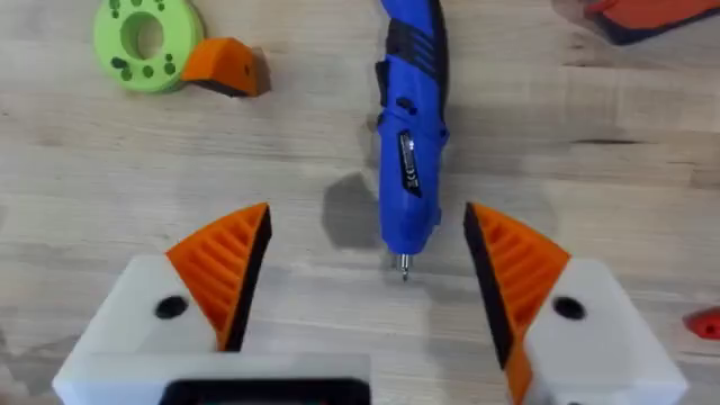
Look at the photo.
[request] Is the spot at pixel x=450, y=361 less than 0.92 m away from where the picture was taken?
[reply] Yes.
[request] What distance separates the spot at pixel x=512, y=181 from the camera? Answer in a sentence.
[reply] The depth is 0.345 m.
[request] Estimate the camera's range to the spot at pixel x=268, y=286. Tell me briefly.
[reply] Around 0.372 m.
